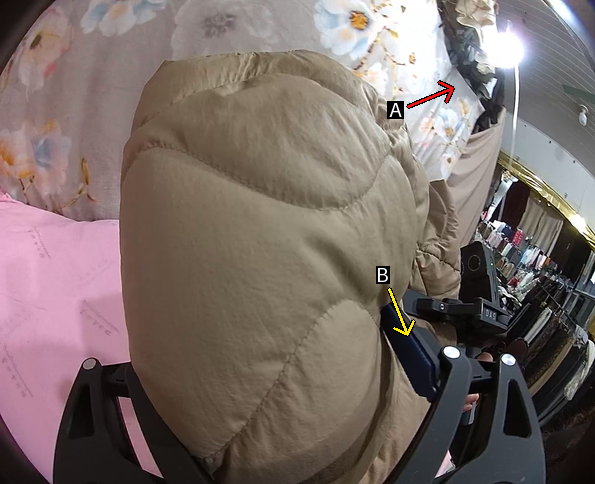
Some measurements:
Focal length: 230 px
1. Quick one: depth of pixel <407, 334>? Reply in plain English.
Around 0.081 metres.
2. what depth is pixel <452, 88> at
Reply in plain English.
Approximately 0.746 metres.
